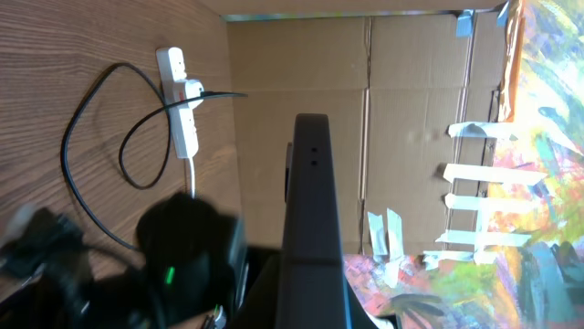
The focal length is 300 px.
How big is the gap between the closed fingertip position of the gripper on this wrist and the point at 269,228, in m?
1.046

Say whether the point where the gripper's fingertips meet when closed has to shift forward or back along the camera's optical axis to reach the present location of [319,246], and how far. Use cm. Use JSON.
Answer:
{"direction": "back", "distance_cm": 1.9}

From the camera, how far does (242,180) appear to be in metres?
1.067

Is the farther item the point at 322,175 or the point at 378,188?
the point at 378,188

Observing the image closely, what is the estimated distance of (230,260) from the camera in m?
0.196

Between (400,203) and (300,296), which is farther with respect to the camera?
(400,203)

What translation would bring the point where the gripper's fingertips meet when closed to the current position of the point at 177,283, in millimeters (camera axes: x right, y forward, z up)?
(-71, 88, -40)

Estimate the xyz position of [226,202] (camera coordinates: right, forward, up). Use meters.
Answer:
(-0.202, 0.908, -0.115)

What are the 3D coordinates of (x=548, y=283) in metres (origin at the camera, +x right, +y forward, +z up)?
(0.965, 1.105, -0.447)

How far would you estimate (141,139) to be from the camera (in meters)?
0.471

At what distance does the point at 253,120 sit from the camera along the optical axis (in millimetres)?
1008

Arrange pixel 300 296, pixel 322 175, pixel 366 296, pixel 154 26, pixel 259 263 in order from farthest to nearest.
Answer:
pixel 366 296
pixel 154 26
pixel 259 263
pixel 322 175
pixel 300 296

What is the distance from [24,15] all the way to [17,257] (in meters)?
0.241

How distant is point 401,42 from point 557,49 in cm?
47.5

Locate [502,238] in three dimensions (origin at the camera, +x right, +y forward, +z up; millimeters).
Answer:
(768, 1074, -268)

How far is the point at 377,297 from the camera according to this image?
1.190 m

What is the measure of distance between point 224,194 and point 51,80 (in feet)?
1.995

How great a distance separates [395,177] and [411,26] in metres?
0.486

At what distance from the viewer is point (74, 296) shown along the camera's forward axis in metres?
0.208

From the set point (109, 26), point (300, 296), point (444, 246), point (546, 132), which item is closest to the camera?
point (300, 296)

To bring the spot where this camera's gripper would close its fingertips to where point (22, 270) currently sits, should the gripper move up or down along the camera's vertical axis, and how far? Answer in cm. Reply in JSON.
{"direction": "down", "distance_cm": 3.0}

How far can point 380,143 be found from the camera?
1.006 m

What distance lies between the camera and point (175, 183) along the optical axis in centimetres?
58.4

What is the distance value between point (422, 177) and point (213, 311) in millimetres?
957

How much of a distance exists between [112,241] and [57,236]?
0.684ft

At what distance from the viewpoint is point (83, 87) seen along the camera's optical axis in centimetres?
35.2

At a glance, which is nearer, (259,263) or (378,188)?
(259,263)
